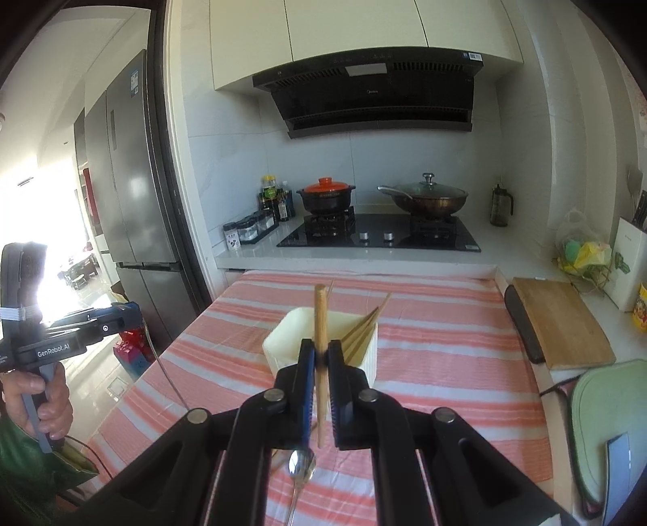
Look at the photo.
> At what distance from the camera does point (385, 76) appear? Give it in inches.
28.6 inches
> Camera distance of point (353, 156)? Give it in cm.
113.3 centimeters
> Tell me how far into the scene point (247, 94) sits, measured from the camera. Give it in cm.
97.6 centimeters
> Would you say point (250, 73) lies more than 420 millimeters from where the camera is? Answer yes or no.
yes
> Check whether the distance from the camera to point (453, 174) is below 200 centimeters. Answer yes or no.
yes
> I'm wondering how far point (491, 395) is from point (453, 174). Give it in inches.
41.3 inches
